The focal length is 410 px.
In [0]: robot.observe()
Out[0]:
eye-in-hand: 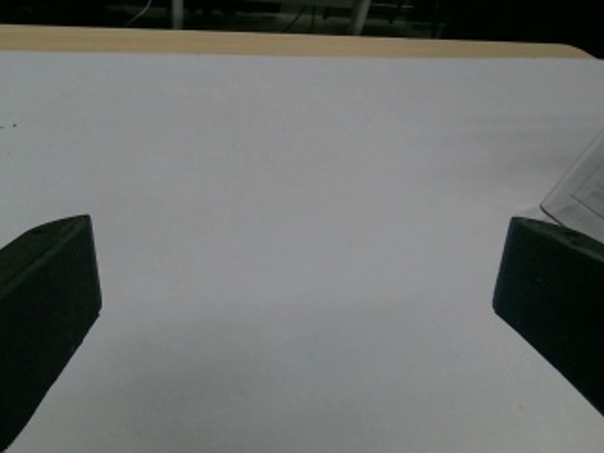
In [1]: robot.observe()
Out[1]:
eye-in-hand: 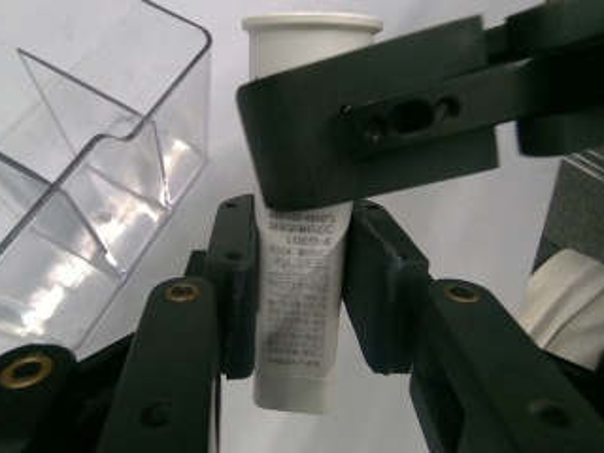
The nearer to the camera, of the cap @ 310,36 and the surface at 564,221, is the cap @ 310,36.
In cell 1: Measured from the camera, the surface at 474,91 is 75mm away.
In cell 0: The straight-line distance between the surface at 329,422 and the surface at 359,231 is 114mm.
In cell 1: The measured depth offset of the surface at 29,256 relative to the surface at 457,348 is 43mm.
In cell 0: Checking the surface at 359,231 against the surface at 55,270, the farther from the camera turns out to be the surface at 359,231.
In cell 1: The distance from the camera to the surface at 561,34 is 72mm.
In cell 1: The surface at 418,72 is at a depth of 76mm.
